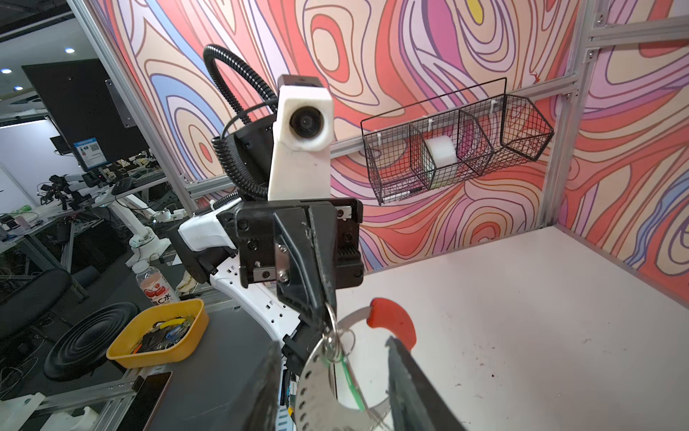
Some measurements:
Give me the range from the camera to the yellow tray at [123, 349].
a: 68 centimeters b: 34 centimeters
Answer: a
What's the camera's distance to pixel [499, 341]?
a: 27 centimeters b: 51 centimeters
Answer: b
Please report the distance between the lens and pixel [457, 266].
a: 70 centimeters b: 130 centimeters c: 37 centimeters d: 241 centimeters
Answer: a
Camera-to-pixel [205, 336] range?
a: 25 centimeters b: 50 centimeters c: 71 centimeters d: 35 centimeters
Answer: c
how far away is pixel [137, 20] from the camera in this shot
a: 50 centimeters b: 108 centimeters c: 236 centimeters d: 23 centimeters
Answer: a
